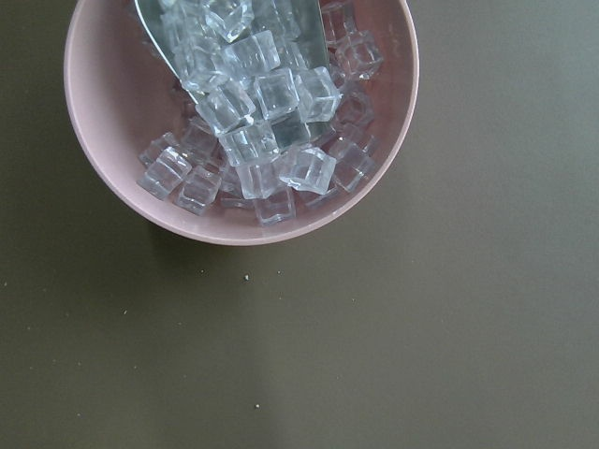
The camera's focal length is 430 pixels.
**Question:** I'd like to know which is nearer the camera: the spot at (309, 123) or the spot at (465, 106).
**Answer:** The spot at (309, 123).

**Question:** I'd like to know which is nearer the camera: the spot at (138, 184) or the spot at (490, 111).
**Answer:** The spot at (138, 184).

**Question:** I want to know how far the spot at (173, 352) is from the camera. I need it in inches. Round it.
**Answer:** 13 in.

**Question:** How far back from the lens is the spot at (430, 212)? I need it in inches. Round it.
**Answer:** 13 in.

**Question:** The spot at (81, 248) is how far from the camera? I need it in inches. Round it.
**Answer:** 13 in.

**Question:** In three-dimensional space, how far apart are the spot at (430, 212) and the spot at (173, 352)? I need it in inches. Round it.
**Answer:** 9 in.

